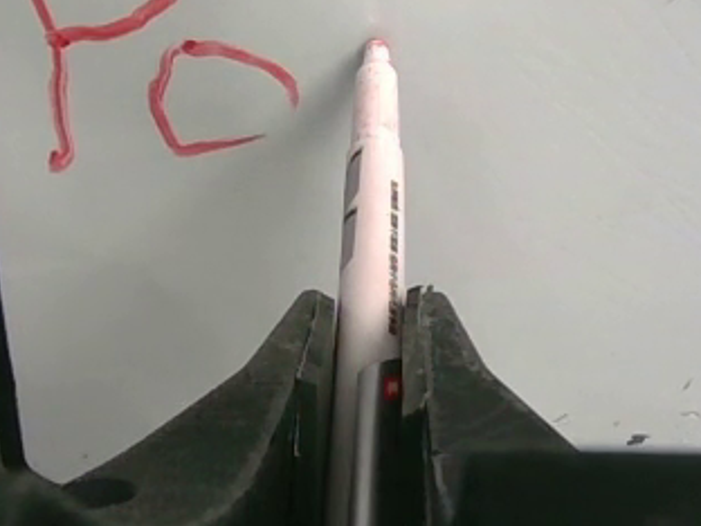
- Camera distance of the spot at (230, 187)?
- ~8.5 in
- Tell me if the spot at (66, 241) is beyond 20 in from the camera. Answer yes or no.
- no
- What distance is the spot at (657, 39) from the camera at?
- ~7.8 in
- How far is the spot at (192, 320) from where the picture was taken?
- ~9.6 in
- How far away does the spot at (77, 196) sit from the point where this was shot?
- ~8.4 in
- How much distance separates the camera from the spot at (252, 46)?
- ~7.5 in
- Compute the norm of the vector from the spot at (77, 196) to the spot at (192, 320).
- ~1.8 in
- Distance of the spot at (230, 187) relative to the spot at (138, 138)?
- ~0.9 in
